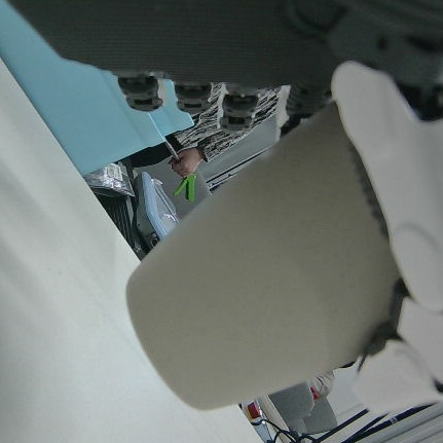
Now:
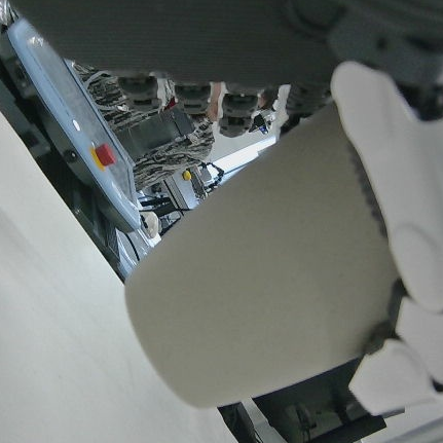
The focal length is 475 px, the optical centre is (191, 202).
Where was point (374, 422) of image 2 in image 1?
out of view
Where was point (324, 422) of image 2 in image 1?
out of view
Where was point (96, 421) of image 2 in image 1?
out of view
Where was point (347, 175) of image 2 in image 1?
moved
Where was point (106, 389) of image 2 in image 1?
out of view
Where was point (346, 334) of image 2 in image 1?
moved
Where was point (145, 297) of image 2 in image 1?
moved
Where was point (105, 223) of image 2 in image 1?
hidden
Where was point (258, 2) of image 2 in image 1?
on the gripper
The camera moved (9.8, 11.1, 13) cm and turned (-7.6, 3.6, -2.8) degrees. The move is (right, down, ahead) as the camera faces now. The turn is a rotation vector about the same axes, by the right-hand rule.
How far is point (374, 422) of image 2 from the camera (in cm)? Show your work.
Match in image 1: out of view, so can't triangulate
Estimated depth ≈ 105.1 cm
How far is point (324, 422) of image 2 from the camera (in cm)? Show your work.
Match in image 1: out of view, so can't triangulate
Estimated depth ≈ 110.1 cm
